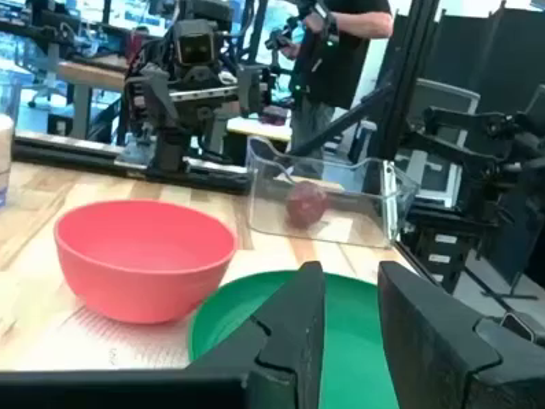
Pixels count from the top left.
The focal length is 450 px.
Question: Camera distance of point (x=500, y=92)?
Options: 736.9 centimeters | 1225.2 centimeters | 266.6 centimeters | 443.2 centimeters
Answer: 266.6 centimeters

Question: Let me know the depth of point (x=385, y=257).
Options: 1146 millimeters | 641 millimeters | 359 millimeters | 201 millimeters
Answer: 641 millimeters

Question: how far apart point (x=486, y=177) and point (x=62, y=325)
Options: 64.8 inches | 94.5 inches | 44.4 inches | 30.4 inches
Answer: 30.4 inches

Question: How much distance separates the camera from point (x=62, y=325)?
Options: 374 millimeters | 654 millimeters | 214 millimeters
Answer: 374 millimeters

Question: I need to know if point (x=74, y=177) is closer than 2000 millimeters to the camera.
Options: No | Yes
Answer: Yes

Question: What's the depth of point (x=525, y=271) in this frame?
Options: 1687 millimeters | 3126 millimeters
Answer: 3126 millimeters

